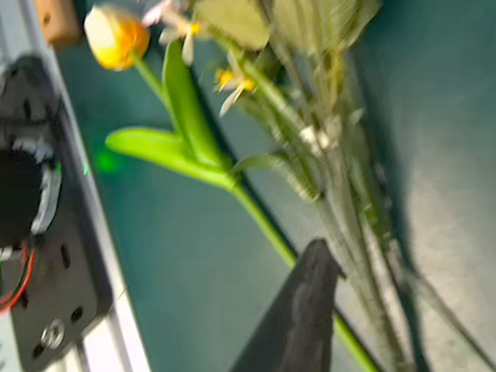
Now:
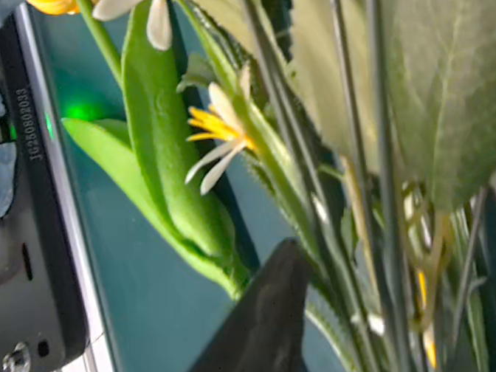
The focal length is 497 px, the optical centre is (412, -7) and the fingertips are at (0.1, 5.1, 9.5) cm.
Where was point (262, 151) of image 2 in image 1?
[255, 87]
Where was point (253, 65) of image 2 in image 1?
[246, 50]
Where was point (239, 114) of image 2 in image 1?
[241, 70]
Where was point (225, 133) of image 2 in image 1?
[233, 80]
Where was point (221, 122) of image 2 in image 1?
[231, 74]
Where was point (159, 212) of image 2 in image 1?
[186, 154]
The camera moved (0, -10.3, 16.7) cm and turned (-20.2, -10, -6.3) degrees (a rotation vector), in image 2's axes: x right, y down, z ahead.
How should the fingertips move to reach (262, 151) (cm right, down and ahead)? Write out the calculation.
Same point in image 1: (255, 87)
Lens distortion: small
Corrected for the turn = (255, 87) rotated by (20.2, 10, 6.3) degrees = (347, -103)
Parallax in y = -103 - 151 = -254 px
Pixels from centre = -103 - (-7) = -96 px
Depth = (focal length * move down - pixels from centre * move ahead) / parallax = (497 * (-10.3) - (-96) * 16.7) / (-254) = (-5119.1 - (-1603.2)) / (-254) = -3515.9 / (-254) = 13.8 cm
Right of the camera ≈ -4.2 cm
Down from the camera ≈ 4.1 cm
Offset = (right, down, depth) - fingertips = (-4.2, 4.1, 13.8) - (0.1, 5.1, 9.5) = (-4.3, -1.0, 4.3) cm
Between the fingers? no
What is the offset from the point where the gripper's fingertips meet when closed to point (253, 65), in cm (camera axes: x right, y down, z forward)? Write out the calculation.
Same point in image 1: (246, 50)
Lens distortion: small
Corrected for the turn = (246, 50) rotated by (20.2, 10, 6.3) degrees = (340, -140)
Parallax in y = -140 - 65 = -205 px
Pixels from centre = -140 - (-7) = -133 px
Depth = (focal length * move down - pixels from centre * move ahead) / parallax = (497 * (-10.3) - (-133) * 16.7) / (-205) = (-5119.1 - (-2221.1)) / (-205) = -2898 / (-205) = 14.1 cm
Right of the camera = (x - centre x) * depth / focal length = (253 - 412) * 14.1 / 497 = -4.5 cm
Down from the camera = (y - centre y) * depth / focal length = (65 - (-7)) * 14.1 / 497 = 2.0 cm
Offset = (right, down, depth) - fingertips = (-4.5, 2.0, 14.1) - (0.1, 5.1, 9.5) = (-4.6, -3.1, 4.6) cm
Between the fingers? no
